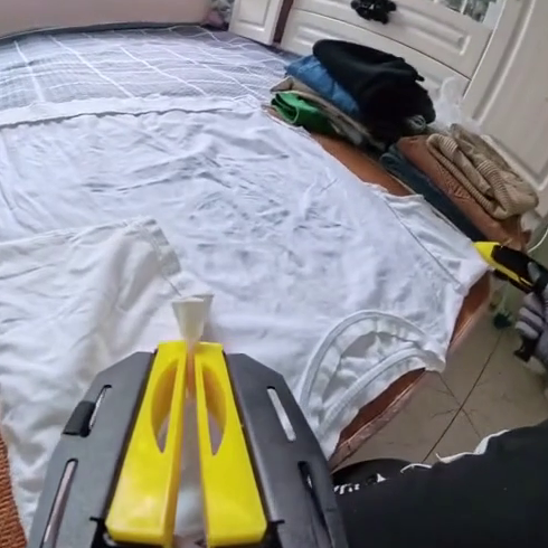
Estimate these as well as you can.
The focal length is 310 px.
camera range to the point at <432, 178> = 149cm
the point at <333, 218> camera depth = 107cm
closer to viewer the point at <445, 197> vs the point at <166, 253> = the point at <166, 253>
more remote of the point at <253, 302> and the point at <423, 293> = the point at <423, 293>
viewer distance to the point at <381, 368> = 68cm
